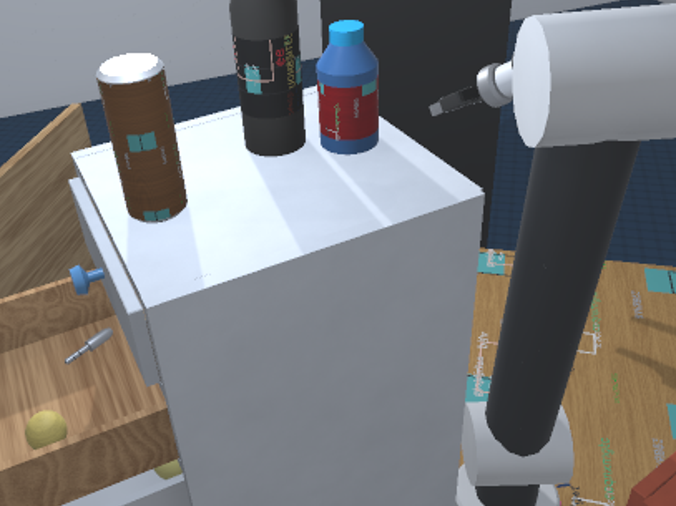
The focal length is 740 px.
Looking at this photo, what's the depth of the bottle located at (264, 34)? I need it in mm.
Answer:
Approximately 631mm.
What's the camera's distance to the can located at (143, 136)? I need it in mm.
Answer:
Approximately 565mm.
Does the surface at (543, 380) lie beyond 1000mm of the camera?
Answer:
No.
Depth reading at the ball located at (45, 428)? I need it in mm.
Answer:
Approximately 644mm.
